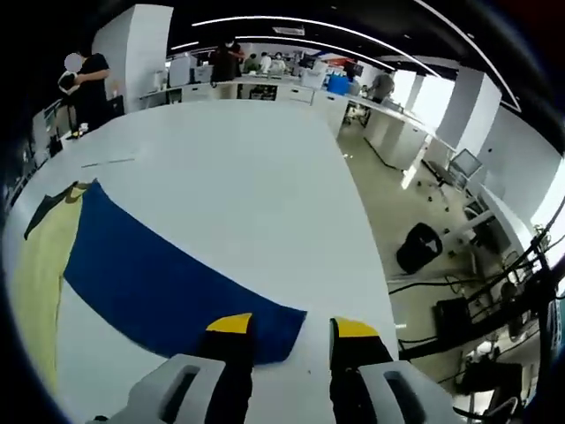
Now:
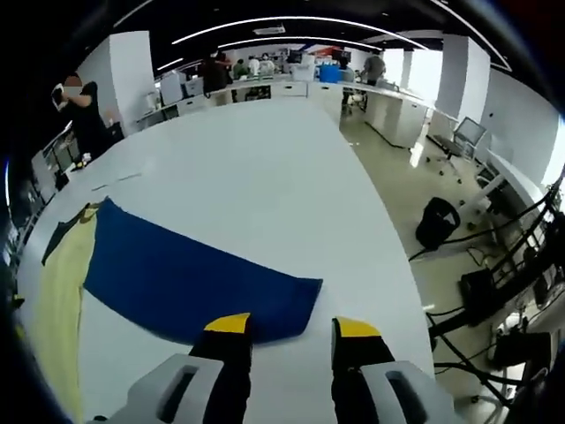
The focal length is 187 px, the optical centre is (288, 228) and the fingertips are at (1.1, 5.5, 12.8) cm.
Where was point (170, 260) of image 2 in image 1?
[154, 265]
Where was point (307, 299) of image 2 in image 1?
[291, 326]
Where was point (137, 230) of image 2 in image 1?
[122, 224]
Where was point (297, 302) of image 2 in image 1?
[281, 329]
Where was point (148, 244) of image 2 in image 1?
[133, 243]
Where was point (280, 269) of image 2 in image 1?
[265, 295]
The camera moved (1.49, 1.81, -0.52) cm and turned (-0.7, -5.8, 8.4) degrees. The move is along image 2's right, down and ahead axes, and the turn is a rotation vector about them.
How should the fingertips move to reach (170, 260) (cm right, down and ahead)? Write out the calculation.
Match in image 1: (154, 265)
Lens distortion: too large to triangulate
Depth by eye ≈ 16.1 cm
Right of the camera ≈ -12.0 cm
Down from the camera ≈ 3.2 cm
From the fingertips = (right, down, depth) - fingertips = (-12.0, 3.2, 16.1) - (1.1, 5.5, 12.8) = (-13.1, -2.3, 3.3) cm
Between the fingers? no
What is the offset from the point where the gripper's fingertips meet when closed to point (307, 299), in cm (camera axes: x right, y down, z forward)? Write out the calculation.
Match in image 1: (291, 326)
Lens distortion: too large to triangulate
Depth by eye ≈ 13.8 cm
Right of the camera ≈ 1.5 cm
Down from the camera ≈ 5.6 cm
From the fingertips = (right, down, depth) - fingertips = (1.5, 5.6, 13.8) - (1.1, 5.5, 12.8) = (0.4, 0.1, 1.0) cm
Between the fingers? maybe
